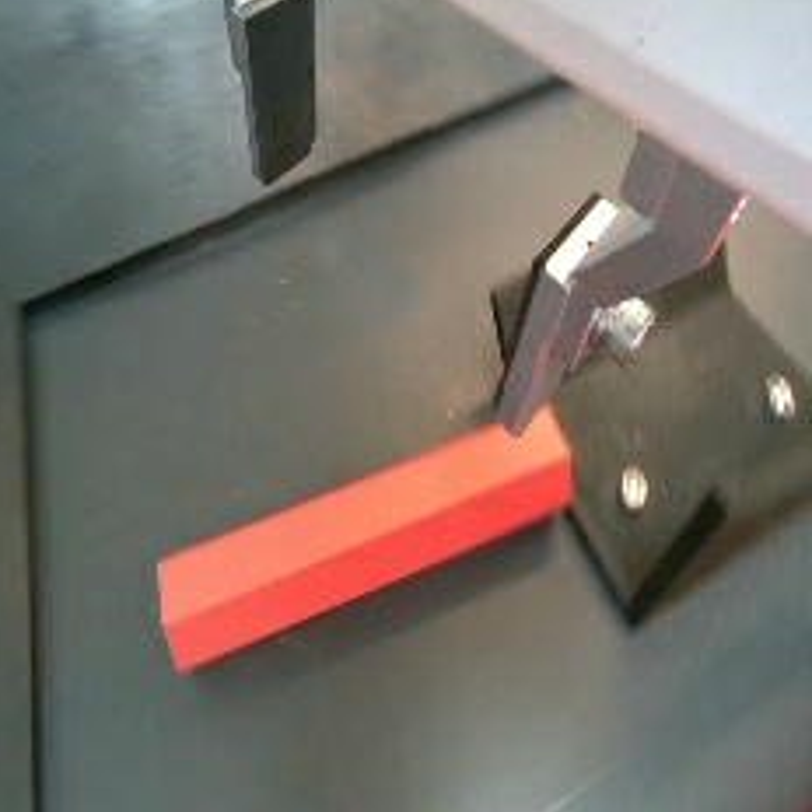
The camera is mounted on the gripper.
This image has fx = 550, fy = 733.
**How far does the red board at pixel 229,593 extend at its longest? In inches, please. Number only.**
5.9

